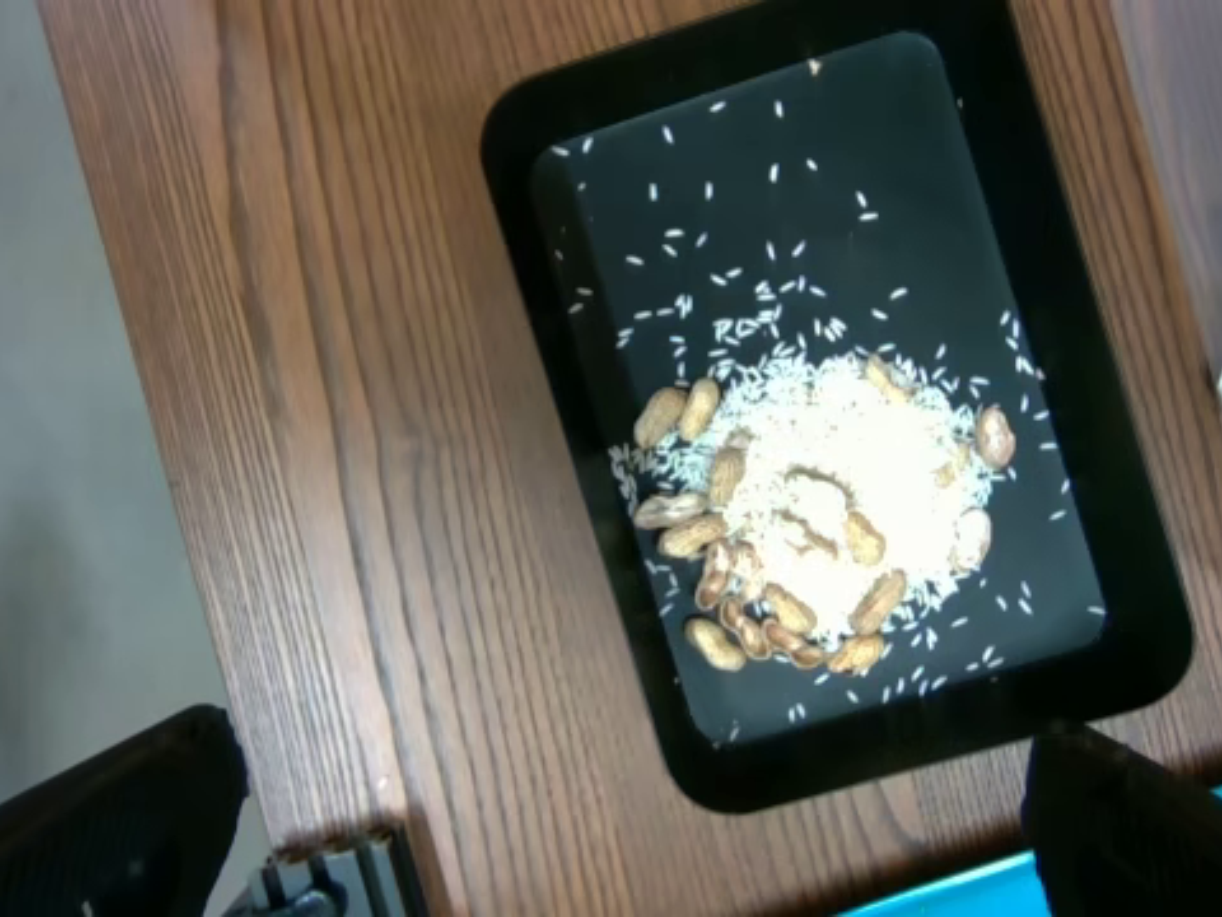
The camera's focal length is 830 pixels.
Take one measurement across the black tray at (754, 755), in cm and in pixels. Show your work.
True span ~ 19.2 cm
Edges: (577, 467), (1097, 311)
Span in the image = sqrt((1097 - 577)**2 + (467 - 311)**2) = 543 px
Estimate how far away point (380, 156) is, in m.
0.332
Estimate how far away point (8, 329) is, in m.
1.189
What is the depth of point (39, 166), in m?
1.179
